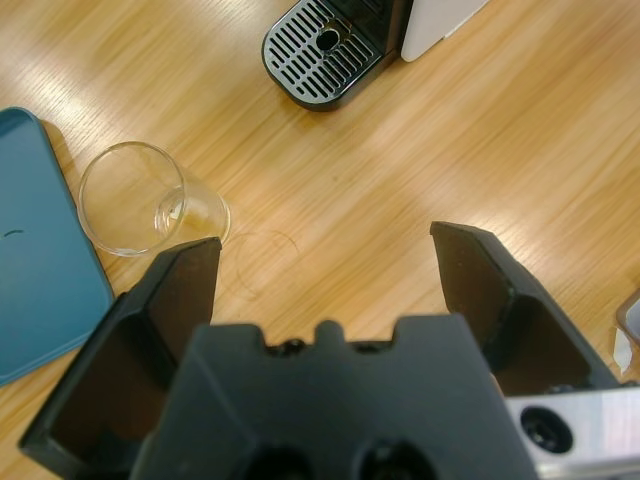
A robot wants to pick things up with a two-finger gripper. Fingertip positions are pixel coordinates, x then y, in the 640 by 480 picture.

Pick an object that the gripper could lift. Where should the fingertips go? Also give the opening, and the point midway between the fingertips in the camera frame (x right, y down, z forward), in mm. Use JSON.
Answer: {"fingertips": [[123, 262], [164, 143]], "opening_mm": 90, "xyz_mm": [-131, -40, 213]}

